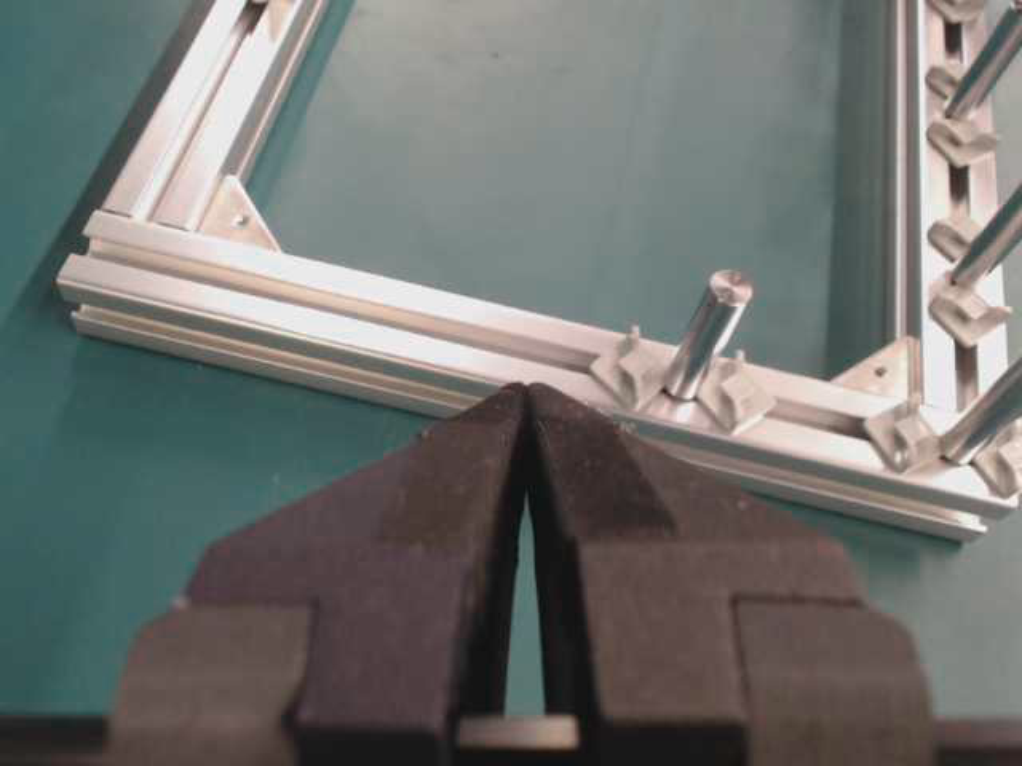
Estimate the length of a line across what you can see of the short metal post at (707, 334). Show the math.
Real span ~ 1.2 cm
Opposite edges: (688, 325), (726, 344)
Span in pixels = sqrt((726 - 688)**2 + (344 - 325)**2) = 42 px
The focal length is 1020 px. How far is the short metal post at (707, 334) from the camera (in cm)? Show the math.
Depth = focal length * real span / span in pixels = 1020 * 1.2 / 42 = 29.1 cm
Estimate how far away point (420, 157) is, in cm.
39.6
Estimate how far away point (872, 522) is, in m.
0.336
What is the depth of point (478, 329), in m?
0.329
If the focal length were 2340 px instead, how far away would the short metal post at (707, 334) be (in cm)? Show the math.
Depth = focal length * real span / span in pixels = 2340 * 1.2 / 42 = 66.9 cm
